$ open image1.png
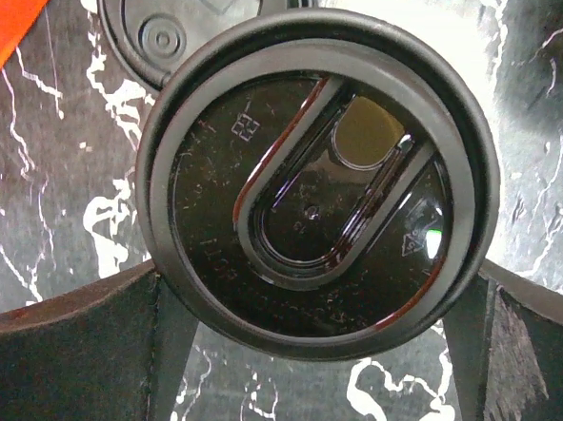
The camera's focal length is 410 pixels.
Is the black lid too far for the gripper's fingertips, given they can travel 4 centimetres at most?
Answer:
Yes.
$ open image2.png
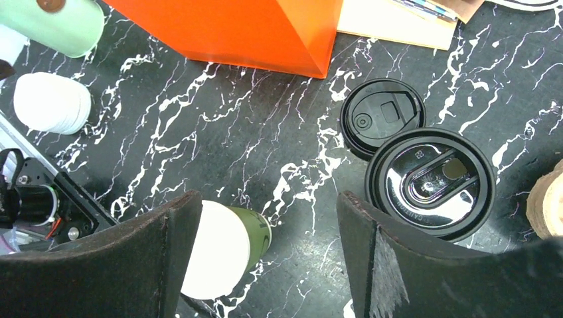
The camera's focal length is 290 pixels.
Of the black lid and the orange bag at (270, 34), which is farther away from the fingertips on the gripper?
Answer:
The black lid.
